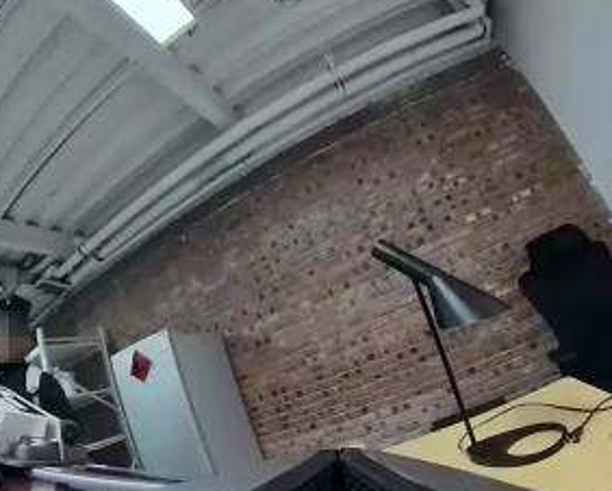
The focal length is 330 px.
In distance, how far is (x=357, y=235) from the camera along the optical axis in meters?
2.079

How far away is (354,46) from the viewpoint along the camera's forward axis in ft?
7.129

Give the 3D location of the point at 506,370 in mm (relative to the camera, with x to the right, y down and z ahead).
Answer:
(1142, 692, 1562)

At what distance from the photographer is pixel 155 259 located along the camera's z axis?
8.914 feet

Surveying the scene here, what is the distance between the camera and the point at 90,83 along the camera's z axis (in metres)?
1.734

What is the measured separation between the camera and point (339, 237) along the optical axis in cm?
212.3

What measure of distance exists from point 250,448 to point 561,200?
2526 millimetres

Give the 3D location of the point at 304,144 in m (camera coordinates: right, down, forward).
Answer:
(-0.013, -0.739, 2.378)

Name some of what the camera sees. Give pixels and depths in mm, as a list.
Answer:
- lamp (448, 313): 583 mm

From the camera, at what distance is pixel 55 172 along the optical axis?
7.176ft

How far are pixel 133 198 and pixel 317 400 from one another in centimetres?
226.7

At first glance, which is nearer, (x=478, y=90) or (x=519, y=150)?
(x=519, y=150)

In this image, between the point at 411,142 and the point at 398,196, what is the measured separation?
0.391 metres

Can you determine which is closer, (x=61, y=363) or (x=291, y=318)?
(x=291, y=318)

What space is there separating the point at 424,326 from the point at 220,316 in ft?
4.741

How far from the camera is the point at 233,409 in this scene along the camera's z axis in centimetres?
196.9

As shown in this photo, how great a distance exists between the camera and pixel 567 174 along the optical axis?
1.647m

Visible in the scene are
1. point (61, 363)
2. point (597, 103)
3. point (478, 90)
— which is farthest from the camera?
point (61, 363)
